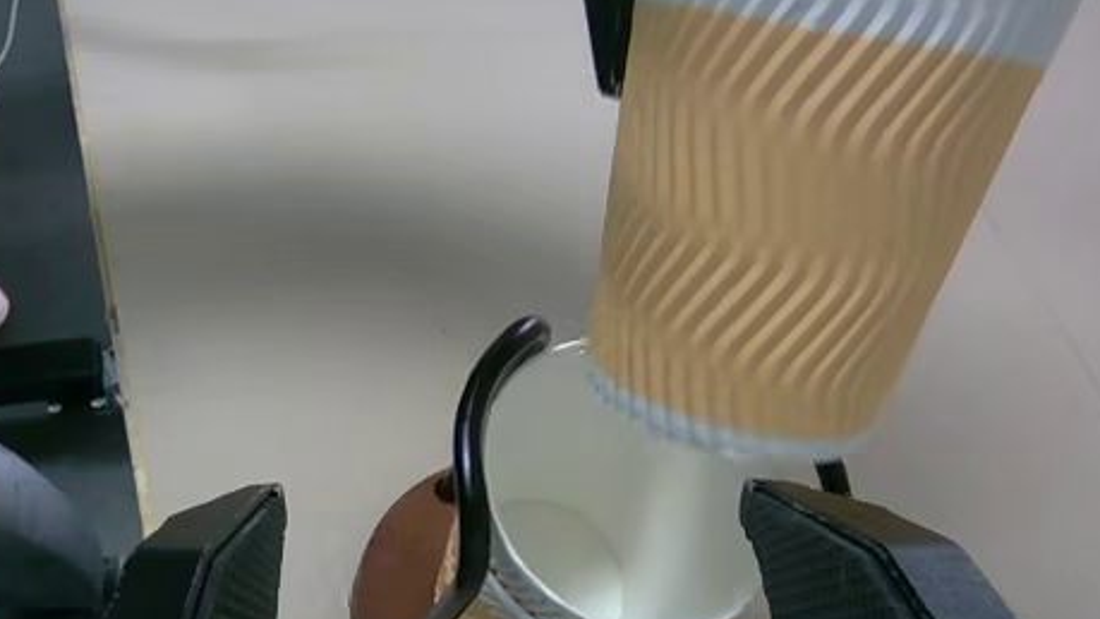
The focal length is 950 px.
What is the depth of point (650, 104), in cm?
15.4
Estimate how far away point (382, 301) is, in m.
0.361
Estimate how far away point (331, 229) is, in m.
0.371
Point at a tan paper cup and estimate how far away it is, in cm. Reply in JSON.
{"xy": [844, 41], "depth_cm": 13.0}
